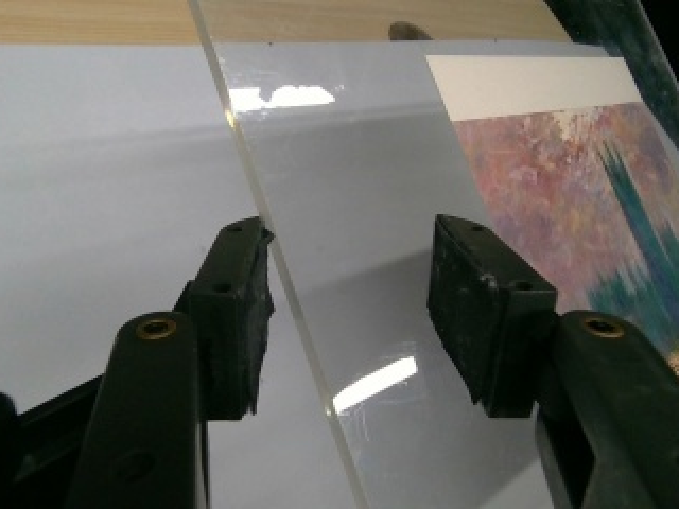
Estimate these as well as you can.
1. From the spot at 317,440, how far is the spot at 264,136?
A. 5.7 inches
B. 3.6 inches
A
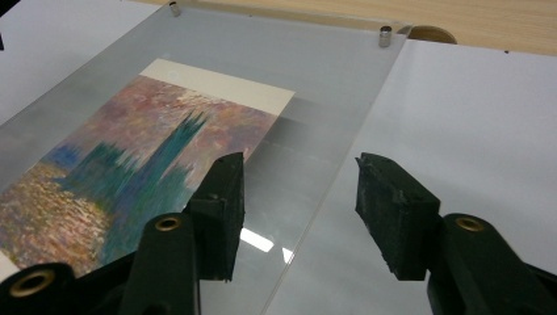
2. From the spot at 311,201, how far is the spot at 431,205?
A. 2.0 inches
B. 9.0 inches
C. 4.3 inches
C
